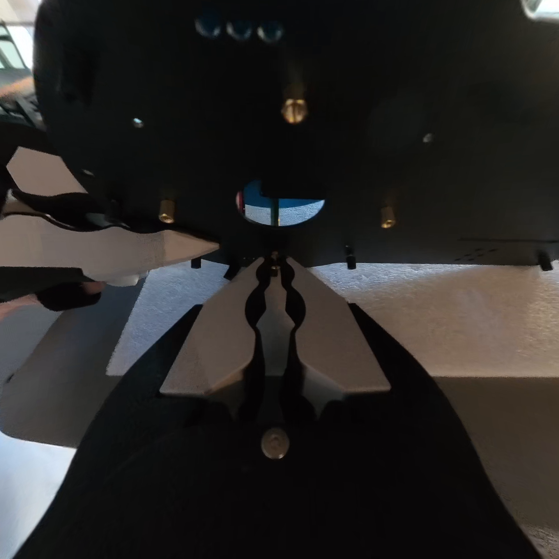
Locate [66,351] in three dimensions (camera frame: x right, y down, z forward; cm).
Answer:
(-13.1, 4.4, 14.5)

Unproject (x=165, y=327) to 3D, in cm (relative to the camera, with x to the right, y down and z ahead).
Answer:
(-7.3, 3.1, 15.1)

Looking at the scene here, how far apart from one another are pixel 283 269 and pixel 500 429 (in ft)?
0.442

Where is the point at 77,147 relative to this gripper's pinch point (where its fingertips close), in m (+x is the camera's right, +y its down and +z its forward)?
(-0.064, -0.030, -0.077)

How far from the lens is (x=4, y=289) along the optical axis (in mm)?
99

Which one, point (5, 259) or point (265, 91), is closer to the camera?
point (265, 91)

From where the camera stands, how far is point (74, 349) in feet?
0.478

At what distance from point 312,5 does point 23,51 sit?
4.971 m

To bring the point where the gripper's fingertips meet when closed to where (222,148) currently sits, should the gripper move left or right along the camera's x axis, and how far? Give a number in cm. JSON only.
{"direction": "left", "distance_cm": 1.7}

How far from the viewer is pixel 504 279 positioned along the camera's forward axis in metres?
0.170

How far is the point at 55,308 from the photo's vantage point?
0.129 meters

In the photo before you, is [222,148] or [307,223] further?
[307,223]

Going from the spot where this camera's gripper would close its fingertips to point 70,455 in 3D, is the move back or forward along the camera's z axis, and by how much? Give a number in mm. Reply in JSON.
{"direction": "forward", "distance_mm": 76}

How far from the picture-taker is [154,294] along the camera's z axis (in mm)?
167

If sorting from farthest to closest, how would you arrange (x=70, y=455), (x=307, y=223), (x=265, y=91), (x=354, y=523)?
(x=70, y=455) > (x=307, y=223) > (x=265, y=91) > (x=354, y=523)

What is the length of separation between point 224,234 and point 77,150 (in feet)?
0.223

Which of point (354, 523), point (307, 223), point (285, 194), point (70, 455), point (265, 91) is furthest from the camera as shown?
point (70, 455)

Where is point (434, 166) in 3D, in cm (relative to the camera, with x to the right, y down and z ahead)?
(5.6, -4.1, 8.5)

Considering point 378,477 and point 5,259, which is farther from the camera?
point 5,259

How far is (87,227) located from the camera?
0.139 m

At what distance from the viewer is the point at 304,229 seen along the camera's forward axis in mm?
127

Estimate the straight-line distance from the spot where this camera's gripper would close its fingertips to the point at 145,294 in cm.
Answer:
9.8

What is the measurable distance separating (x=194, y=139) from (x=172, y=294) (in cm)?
11.8

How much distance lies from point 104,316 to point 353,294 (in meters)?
0.171

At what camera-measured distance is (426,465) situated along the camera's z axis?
47mm

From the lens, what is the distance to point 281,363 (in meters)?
0.137
